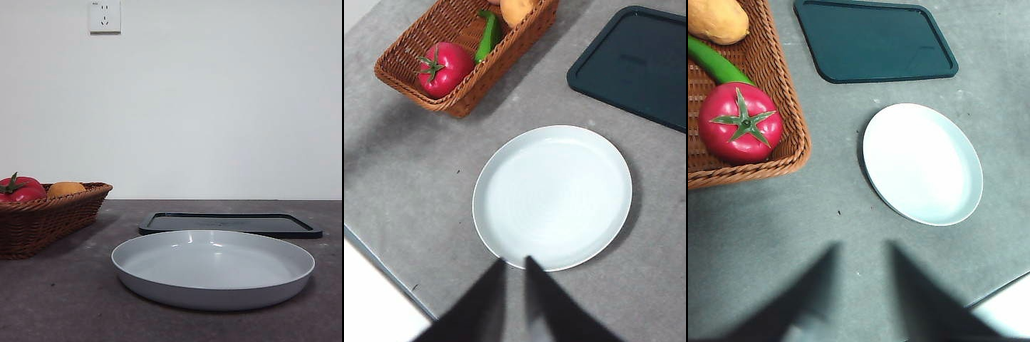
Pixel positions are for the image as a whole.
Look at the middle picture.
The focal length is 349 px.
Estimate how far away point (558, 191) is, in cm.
40.9
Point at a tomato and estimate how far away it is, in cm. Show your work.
Pixel: (444, 68)
Opposite edges: (422, 88), (463, 47)
Span in pixels = √((463 − 422)² + (88 − 47)²) = 58 px
True span ≈ 8.2 cm
Distance from the camera = focal length × true span ÷ span in pixels = 349 × 8.2 ÷ 58 = 49.3 cm
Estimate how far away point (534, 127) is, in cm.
47.1
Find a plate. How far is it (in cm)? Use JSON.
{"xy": [552, 196], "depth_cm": 40.8}
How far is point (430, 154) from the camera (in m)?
0.507
